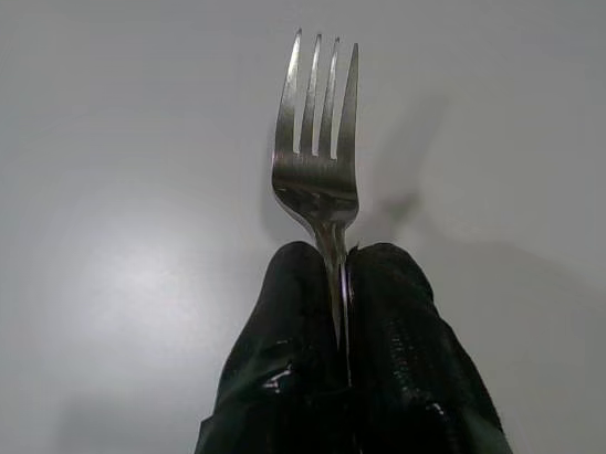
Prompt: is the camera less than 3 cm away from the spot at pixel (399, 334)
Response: No.

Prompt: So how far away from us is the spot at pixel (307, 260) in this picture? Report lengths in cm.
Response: 9.2

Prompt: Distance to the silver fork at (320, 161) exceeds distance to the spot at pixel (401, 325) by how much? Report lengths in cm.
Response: 5.5

